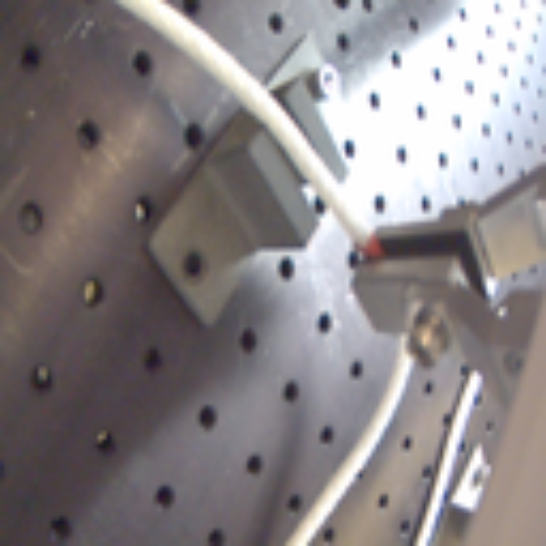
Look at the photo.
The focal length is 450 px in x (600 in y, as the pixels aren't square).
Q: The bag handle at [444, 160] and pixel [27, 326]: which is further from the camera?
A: no bag handle visible
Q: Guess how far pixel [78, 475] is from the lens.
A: 0.121 metres
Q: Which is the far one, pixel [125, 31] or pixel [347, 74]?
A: pixel [347, 74]
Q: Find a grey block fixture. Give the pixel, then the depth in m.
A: [236, 202], 0.143 metres
